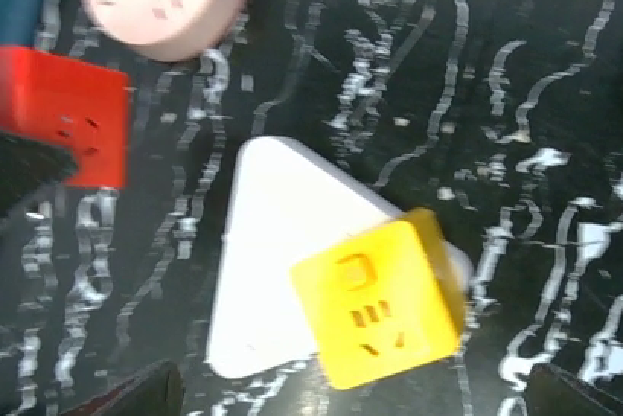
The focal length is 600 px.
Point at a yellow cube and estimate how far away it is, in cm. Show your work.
Position in the image: (381, 299)
Edge pixels: (359, 235), (405, 369)
Size in pixels = √((405 - 359)² + (369 - 235)²) = 142 px
Real size ≈ 5.9 cm
Distance from the camera = focal length · real size / size in pixels = 600 · 5.9 / 142 = 24.9 cm
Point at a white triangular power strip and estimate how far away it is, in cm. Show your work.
Position in the image: (297, 206)
Edge pixels: (209, 361), (331, 165)
Size in pixels = √((331 - 209)² + (361 - 165)²) = 231 px
Real size ≈ 13.0 cm
Distance from the camera = focal length · real size / size in pixels = 600 · 13.0 / 231 = 33.8 cm
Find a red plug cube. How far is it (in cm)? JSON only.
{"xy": [43, 96], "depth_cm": 26.2}
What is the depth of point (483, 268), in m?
0.32
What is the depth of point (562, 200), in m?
0.31
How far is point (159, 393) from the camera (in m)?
0.13
